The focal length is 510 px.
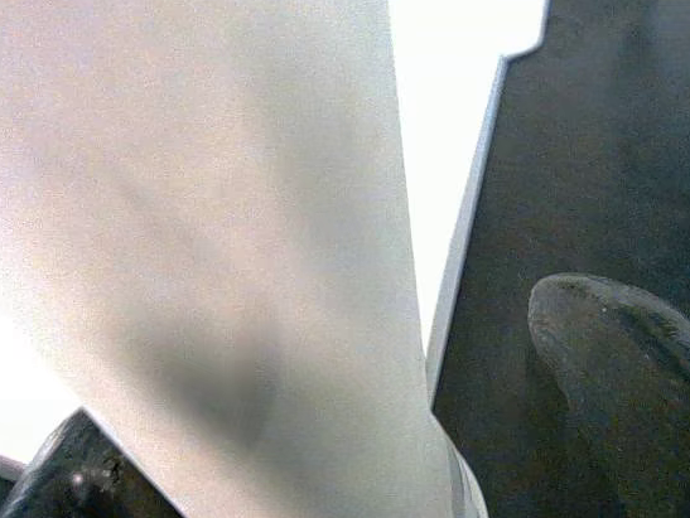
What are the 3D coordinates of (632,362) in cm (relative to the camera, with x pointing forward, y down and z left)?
(7.3, 1.5, -4.1)

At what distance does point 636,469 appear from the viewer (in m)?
0.073

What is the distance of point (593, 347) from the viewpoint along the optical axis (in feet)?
0.266

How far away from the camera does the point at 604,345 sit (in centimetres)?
7.9

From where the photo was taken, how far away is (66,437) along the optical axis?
0.227 feet

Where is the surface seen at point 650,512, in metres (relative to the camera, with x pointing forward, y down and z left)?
(0.071, 0.035, -0.042)

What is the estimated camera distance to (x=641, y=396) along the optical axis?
72mm

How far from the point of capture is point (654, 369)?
70 mm

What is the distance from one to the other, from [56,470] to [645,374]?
79 mm

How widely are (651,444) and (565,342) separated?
0.86 inches

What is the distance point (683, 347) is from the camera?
69 millimetres

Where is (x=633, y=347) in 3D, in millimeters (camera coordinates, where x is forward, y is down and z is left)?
(73, 13, -41)

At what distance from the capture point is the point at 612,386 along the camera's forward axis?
3.03 inches

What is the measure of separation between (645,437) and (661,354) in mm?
12

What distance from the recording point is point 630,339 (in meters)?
0.074
